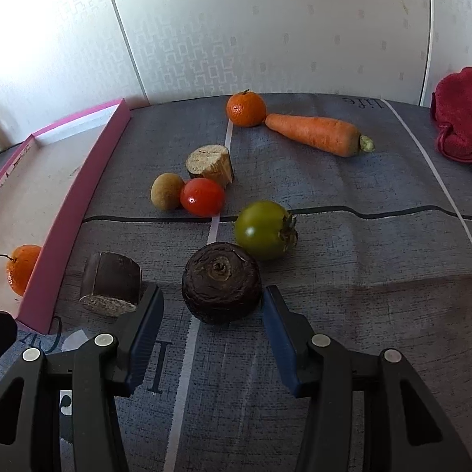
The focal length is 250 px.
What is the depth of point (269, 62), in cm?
25.5
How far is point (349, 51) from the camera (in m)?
0.217
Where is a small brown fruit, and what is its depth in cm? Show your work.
Location: (167, 190)
Edges: (162, 211), (170, 172)
Apparent span = √((170 − 162)² + (211 − 172)²) = 40 px
Physical span ≈ 2.8 cm
Distance = focal length × physical span ÷ apparent span = 250 × 2.8 ÷ 40 = 17.5 cm
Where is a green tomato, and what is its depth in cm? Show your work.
Location: (264, 229)
Edges: (242, 210), (289, 249)
Apparent span = √((289 − 242)² + (249 − 210)²) = 61 px
Physical span ≈ 3.2 cm
Distance = focal length × physical span ÷ apparent span = 250 × 3.2 ÷ 61 = 13.1 cm
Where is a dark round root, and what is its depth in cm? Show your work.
Location: (221, 283)
Edges: (181, 295), (259, 270)
Apparent span = √((259 − 181)² + (295 − 270)²) = 82 px
Physical span ≈ 3.9 cm
Distance = focal length × physical span ÷ apparent span = 250 × 3.9 ÷ 82 = 11.9 cm
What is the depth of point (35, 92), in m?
0.311
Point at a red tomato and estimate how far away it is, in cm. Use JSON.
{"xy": [202, 196], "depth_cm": 16.0}
